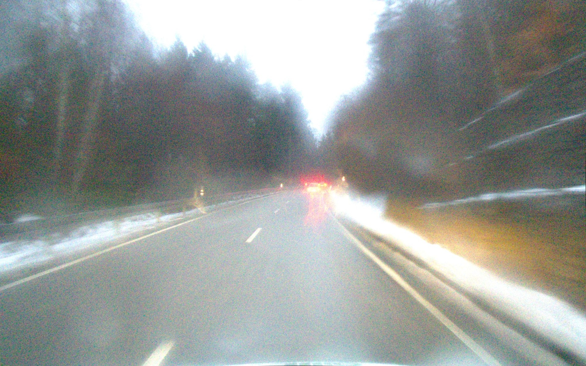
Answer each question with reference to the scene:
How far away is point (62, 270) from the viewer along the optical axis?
890 centimetres

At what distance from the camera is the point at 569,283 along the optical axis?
566 cm

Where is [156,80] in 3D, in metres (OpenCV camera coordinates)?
(-10.79, -7.23, 37.58)

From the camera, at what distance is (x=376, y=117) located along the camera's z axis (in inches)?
1739

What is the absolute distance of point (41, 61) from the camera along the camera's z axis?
1641 centimetres

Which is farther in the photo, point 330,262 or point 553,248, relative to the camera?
point 330,262

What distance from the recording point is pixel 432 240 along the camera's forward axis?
37.0ft

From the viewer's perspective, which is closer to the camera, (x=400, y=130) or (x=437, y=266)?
(x=437, y=266)

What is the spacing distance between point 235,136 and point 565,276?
178ft

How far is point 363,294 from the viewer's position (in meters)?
7.09

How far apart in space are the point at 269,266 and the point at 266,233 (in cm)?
611

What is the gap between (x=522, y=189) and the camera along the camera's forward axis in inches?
300

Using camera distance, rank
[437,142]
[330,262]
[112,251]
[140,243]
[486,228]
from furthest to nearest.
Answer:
[437,142], [140,243], [112,251], [330,262], [486,228]

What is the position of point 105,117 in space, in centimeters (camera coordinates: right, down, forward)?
(-897, -280, 2301)

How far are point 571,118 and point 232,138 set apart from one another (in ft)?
174

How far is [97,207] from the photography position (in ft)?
64.0

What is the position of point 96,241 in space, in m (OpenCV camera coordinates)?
(-5.75, 1.67, 14.06)

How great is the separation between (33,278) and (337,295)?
4.98 meters

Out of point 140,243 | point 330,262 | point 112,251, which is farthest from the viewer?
point 140,243

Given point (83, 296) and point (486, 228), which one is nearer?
point (83, 296)

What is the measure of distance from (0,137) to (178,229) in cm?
704

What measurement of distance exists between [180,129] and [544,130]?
34171 mm

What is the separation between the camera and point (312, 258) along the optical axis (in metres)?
10.4
